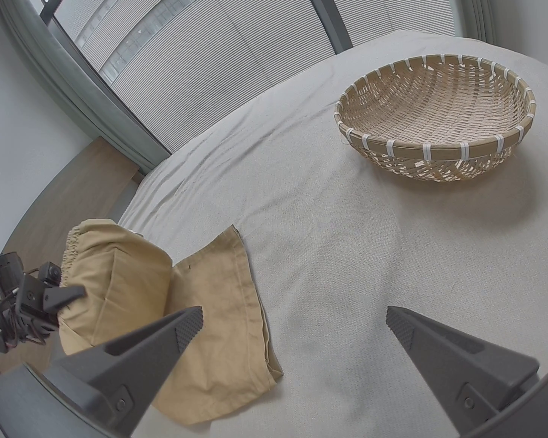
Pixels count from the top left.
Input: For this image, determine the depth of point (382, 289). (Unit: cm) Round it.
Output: 16cm
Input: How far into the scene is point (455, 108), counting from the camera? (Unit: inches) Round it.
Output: 8in
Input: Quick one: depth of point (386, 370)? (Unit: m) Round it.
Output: 0.12m
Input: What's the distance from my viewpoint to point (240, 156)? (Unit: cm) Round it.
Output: 53cm
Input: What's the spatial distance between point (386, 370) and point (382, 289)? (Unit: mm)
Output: 73mm
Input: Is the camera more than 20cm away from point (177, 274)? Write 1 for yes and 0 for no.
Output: 1
